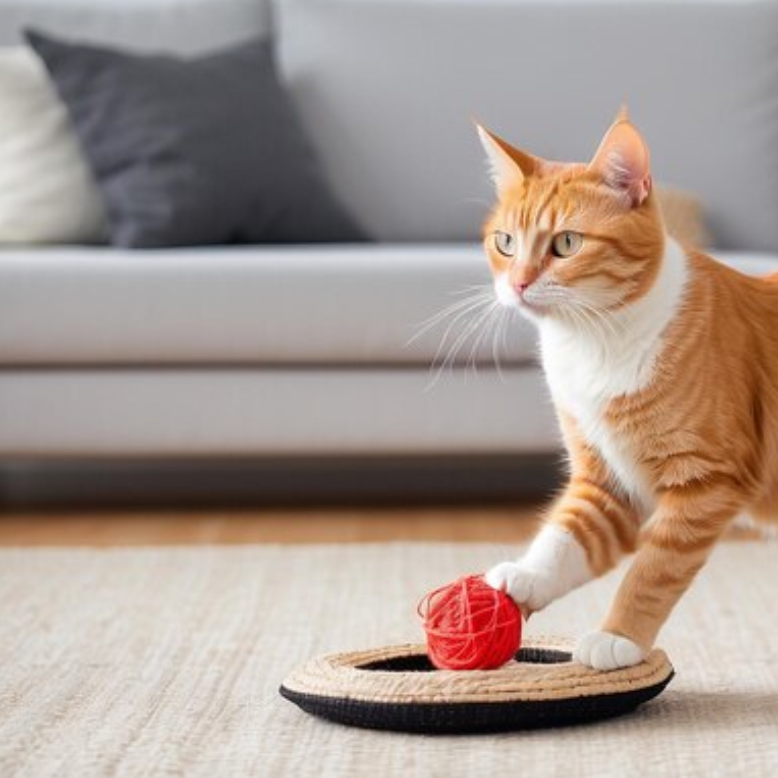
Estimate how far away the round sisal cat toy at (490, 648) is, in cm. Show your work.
Edges: (278, 690), (676, 673)
Real size ≈ 36.1 cm
Size in the image = √((676 − 278)² + (690 − 673)²) = 398 px
Focal length ≈ 1750 px
Distance = focal length × real size / size in the image = 1750 × 36.1 / 398 = 158.7 cm
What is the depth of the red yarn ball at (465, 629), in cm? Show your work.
Edges: (420, 619), (524, 619)
Real size ≈ 9.5 cm
Size in the image = 524 − 420 = 104 px
Distance = focal length × real size / size in the image = 1750 × 9.5 / 104 = 159.9 cm
